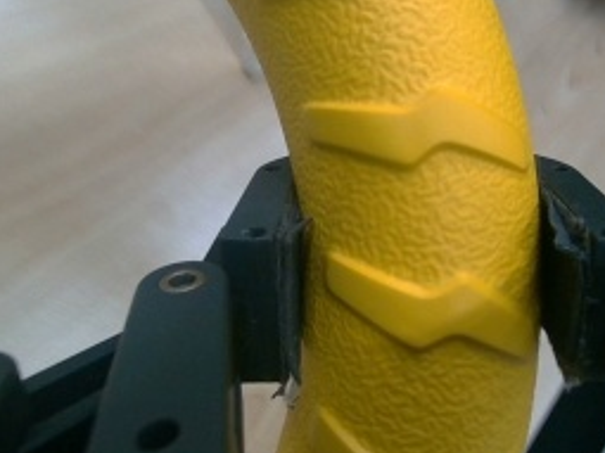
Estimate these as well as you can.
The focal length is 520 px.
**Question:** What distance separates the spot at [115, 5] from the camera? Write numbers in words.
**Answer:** Twenty-nine centimetres

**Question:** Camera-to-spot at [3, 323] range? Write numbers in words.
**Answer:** Twenty-one centimetres

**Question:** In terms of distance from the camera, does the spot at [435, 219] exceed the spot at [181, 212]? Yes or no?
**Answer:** No

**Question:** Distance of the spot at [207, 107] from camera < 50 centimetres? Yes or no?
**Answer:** Yes

